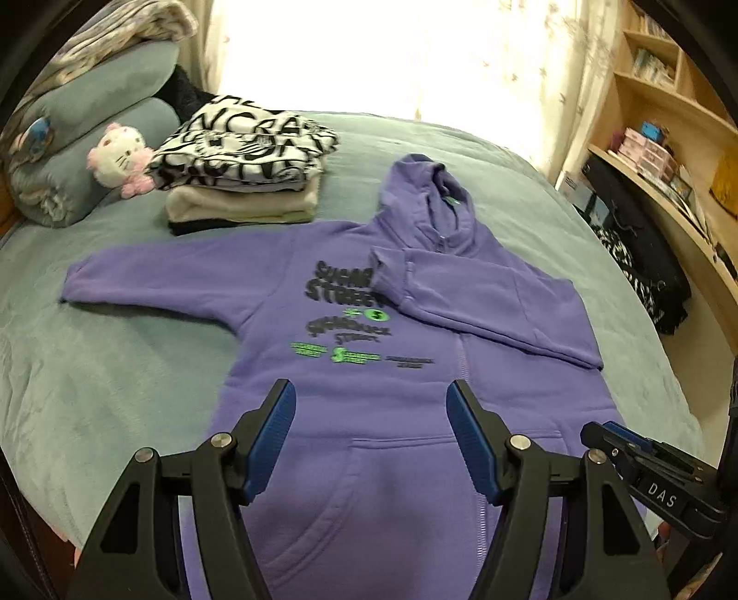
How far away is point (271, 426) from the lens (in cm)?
8.5

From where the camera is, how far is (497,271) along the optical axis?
0.407 meters

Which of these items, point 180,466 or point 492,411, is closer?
point 180,466

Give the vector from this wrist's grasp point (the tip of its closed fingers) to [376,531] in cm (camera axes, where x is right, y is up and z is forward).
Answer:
(0.6, -12.6, 3.5)

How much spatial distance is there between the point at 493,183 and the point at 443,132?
48.1 centimetres

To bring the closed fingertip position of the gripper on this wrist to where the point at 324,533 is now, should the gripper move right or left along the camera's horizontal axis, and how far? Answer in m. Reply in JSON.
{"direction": "left", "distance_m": 0.031}

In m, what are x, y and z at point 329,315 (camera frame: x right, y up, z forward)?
(-0.044, -0.001, 0.318)

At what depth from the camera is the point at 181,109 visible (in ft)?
2.324

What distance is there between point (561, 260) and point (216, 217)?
690mm

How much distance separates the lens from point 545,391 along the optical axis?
0.290m

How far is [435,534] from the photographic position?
16.5 centimetres

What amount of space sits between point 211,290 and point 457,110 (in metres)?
1.304

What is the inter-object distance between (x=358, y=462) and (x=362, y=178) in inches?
21.99

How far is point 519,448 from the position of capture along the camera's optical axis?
68mm

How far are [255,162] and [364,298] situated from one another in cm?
26.3

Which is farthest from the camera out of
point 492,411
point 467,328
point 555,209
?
point 555,209

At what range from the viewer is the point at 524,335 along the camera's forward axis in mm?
338

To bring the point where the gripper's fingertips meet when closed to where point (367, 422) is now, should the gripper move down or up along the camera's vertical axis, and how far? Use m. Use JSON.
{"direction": "down", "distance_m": 0.060}

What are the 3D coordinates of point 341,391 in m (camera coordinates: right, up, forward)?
(-0.025, -0.072, 0.257)

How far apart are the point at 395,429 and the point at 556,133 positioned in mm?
1452

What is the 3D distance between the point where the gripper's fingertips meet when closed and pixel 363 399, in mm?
132

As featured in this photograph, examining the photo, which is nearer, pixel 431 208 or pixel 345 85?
pixel 431 208

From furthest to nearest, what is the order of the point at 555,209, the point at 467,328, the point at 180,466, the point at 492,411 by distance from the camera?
the point at 555,209 > the point at 467,328 > the point at 492,411 > the point at 180,466

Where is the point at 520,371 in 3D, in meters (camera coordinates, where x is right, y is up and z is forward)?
(0.186, -0.070, 0.306)

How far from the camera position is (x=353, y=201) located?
0.513m

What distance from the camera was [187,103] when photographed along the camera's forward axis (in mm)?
729

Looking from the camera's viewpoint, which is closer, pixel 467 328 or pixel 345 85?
pixel 467 328
